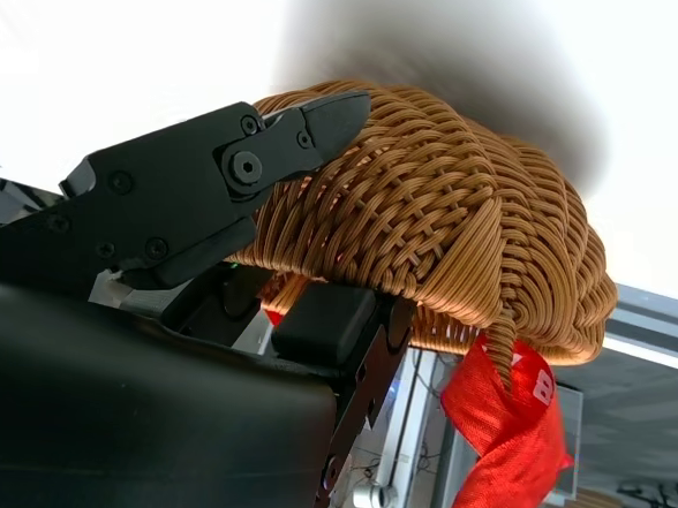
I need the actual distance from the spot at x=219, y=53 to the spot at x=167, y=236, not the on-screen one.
~0.178 m.

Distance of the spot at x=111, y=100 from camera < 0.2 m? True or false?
False.

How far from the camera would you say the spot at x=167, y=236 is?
~0.076 m.

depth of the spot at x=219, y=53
~0.223 m.

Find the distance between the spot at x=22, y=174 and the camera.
~0.455 m.

